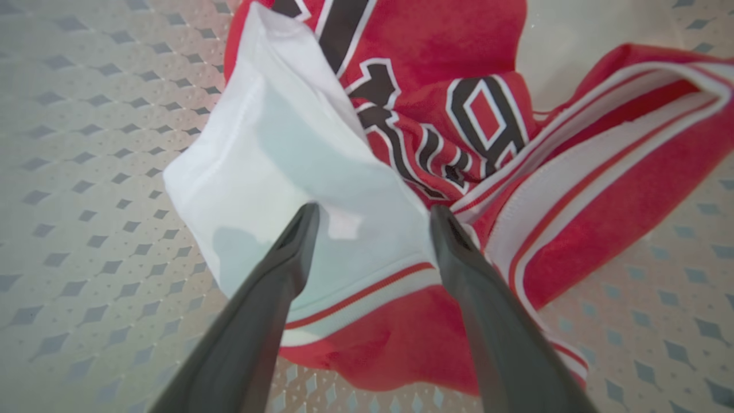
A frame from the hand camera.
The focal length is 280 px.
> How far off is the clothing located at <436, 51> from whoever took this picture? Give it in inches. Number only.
4.6
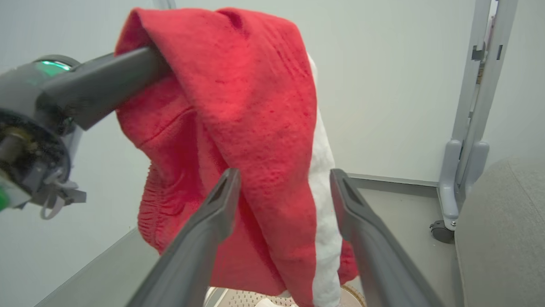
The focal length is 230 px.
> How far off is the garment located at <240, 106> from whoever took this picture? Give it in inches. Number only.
4.8
